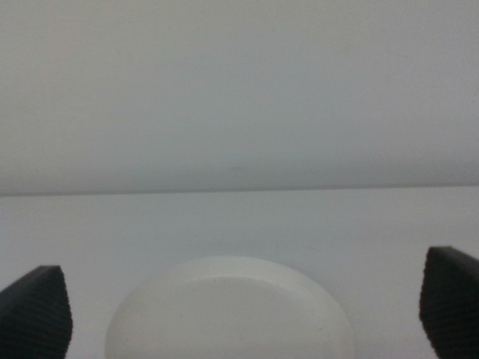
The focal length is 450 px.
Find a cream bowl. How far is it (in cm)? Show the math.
Position in the image: (231, 309)
Edge pixels: (119, 307), (340, 307)
Span in pixels = 340 - 119 = 221 px
Physical span ≈ 19.2 cm
Depth = focal length × physical span / span in pixels = 450 × 19.2 / 221 = 39.1 cm
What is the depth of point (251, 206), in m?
0.57
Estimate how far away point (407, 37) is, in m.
0.58
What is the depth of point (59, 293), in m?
0.11
